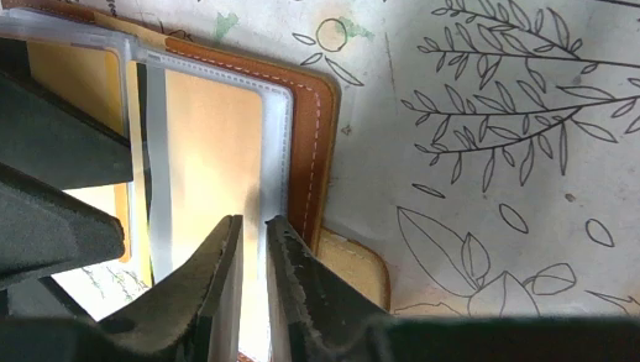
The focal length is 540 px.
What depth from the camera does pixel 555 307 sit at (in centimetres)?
11.8

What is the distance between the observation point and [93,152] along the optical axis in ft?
0.571

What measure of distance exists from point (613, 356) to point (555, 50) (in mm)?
80

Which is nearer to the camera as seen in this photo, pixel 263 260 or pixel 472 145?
pixel 472 145

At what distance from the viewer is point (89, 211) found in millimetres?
141

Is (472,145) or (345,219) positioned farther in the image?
(345,219)

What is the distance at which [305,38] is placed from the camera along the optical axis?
0.131m

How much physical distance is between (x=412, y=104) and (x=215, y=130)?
5.8 centimetres

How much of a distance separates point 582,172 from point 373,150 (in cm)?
4.4

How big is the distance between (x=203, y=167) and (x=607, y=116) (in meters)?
0.105

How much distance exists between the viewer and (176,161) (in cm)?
16.5

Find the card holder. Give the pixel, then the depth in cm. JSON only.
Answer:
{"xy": [311, 143], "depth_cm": 13.7}

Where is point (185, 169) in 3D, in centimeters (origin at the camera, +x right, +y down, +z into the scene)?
(-4.2, -0.4, 16.5)

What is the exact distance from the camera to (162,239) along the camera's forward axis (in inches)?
7.31

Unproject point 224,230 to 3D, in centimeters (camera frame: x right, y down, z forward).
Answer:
(-2.3, 1.2, 12.8)

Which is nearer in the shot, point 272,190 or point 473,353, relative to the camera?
point 473,353

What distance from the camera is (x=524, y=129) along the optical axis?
10.9 cm

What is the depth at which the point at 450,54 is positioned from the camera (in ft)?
0.369
